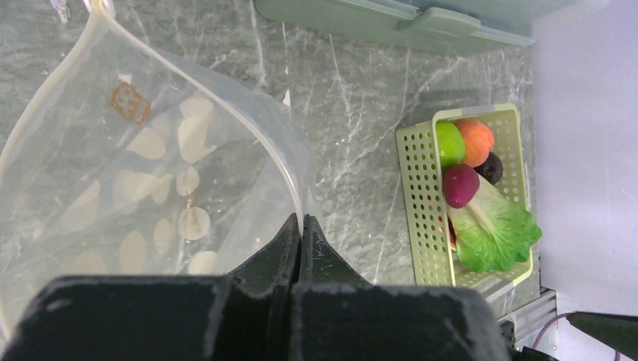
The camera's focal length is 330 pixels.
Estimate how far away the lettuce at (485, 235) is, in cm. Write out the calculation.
Real span ≈ 11.8 cm
Opposite edges: (464, 263), (511, 202)
Span in the image = √((511 - 464)² + (263 - 202)²) = 77 px
Depth = focal length · real span / span in the image = 330 · 11.8 / 77 = 50.6 cm
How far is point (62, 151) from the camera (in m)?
0.30
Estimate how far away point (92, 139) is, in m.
0.31
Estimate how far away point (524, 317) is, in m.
0.70
